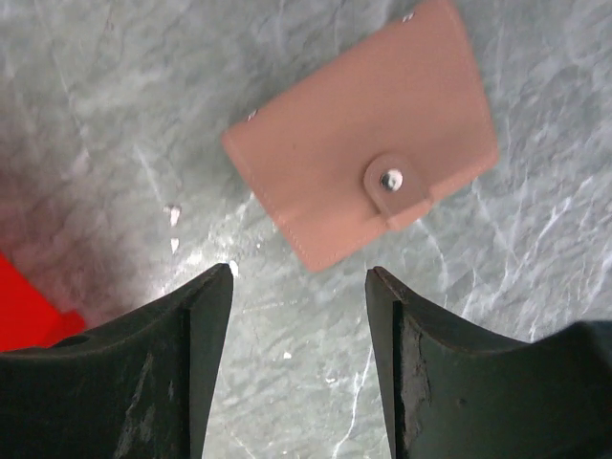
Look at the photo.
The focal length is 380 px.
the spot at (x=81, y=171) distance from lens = 16.4 cm
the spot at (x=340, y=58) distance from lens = 14.7 cm
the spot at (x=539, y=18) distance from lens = 16.6 cm
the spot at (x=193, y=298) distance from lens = 11.5 cm
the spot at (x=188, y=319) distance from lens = 10.9 cm
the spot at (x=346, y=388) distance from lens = 24.3 cm
